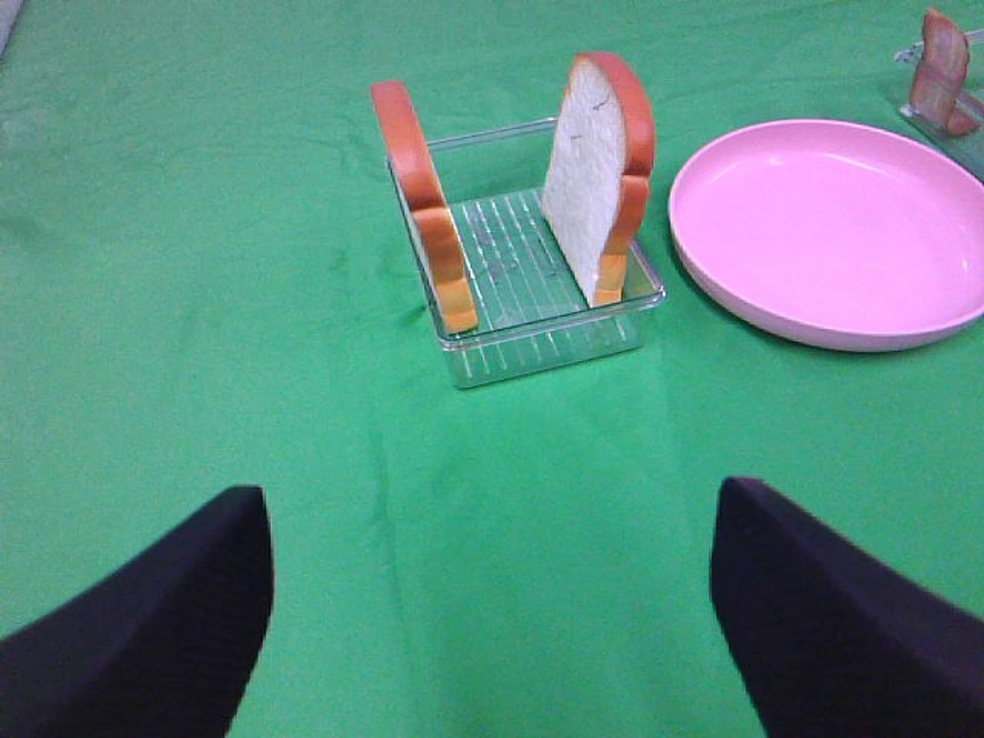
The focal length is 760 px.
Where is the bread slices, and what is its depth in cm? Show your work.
Location: (603, 169)
Edges: (577, 283), (623, 60)
Span in pixels = √((623 − 577)² + (283 − 60)²) = 228 px
True span ≈ 13.8 cm
Distance = focal length × true span / span in pixels = 760 × 13.8 / 228 = 46.0 cm
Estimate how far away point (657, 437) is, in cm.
42.2
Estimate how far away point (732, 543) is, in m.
0.112
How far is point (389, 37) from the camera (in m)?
0.733
